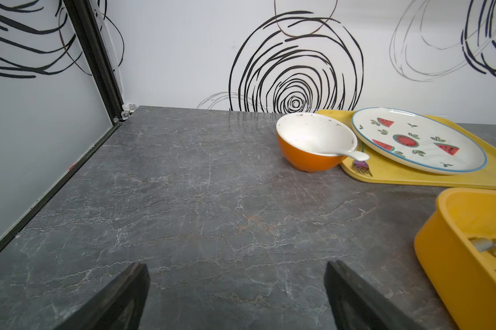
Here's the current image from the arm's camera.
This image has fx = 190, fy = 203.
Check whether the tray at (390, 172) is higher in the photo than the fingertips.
Yes

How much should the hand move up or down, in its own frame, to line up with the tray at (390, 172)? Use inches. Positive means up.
-2.6

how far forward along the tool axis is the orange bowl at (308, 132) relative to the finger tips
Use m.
0.261

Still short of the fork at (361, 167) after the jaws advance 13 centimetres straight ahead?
Yes

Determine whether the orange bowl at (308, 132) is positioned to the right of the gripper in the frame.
Yes

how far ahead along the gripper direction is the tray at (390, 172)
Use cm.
20.4

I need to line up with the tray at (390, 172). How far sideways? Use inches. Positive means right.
9.8

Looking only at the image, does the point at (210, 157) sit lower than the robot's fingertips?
No

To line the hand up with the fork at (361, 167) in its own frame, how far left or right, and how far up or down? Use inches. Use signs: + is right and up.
(8.0, -2.3)

